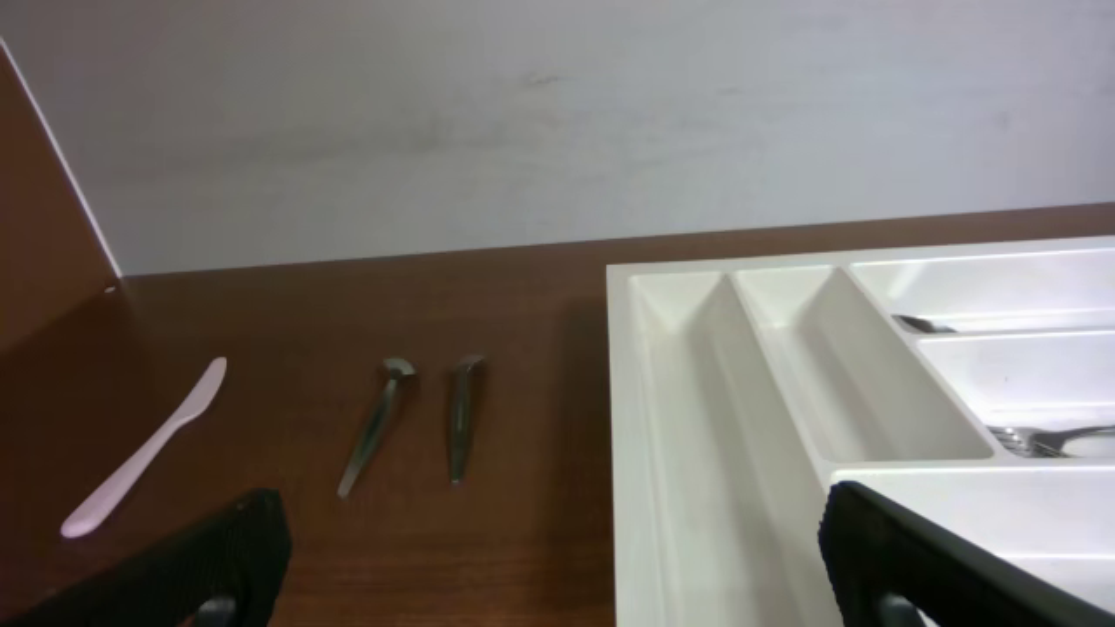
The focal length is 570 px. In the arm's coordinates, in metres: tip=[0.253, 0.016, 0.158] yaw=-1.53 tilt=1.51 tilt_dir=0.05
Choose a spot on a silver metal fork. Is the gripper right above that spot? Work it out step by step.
Silver metal fork: pixel (1028, 441)
Spot straight below the gripper: below the picture
Error right in the picture ~ 0.249 m
Error up in the picture ~ 0.173 m
Picture right, in the arm's axes = (cos(yaw), sin(yaw)) = (cos(-1.53), sin(-1.53)) = (0.041, -0.999)
Picture up, in the arm's axes = (-sin(yaw), cos(yaw)) = (0.999, 0.041)
Move = error right * picture right + error up * picture up = 0.249 * (0.041, -0.999) + 0.173 * (0.999, 0.041) = (0.183, -0.242) m
Target = tip + move = (0.253, 0.016) + (0.183, -0.242) = (0.436, -0.226) m
Distance to move = sqrt(0.183**2 + (-0.242)**2) = 0.303 m
Lined up (within 0.02 m)? 0.303 >= 0.02, so no
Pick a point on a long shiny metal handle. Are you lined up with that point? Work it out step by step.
Long shiny metal handle: pixel (373, 429)
Spot straight below the gripper: below the picture
Error right in the picture ~ -0.138 m
Error up in the picture ~ 0.220 m
Picture right, in the arm's axes = (cos(yaw), sin(yaw)) = (cos(-1.53), sin(-1.53)) = (0.041, -0.999)
Picture up, in the arm's axes = (-sin(yaw), cos(yaw)) = (0.999, 0.041)
Move = error right * picture right + error up * picture up = -0.138 * (0.041, -0.999) + 0.220 * (0.999, 0.041) = (0.214, 0.147) m
Target = tip + move = (0.253, 0.016) + (0.214, 0.147) = (0.467, 0.163) m
Distance to move = sqrt(0.214**2 + 0.147**2) = 0.260 m
Lined up (within 0.02 m)? 0.260 >= 0.02, so no
